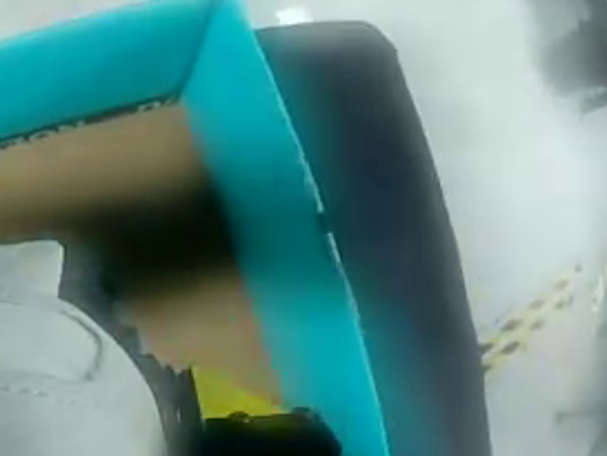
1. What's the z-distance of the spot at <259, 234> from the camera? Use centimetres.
29.6 cm
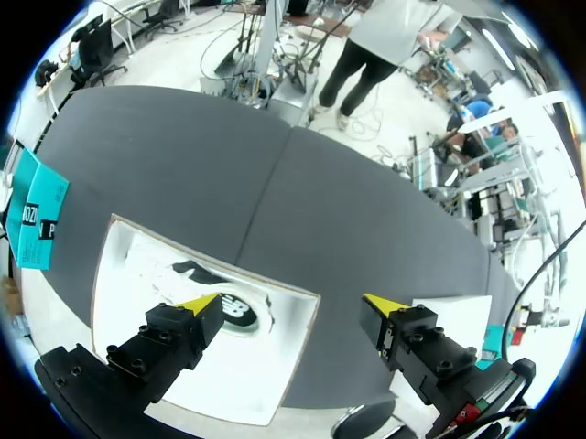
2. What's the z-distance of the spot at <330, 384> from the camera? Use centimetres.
34.6 cm
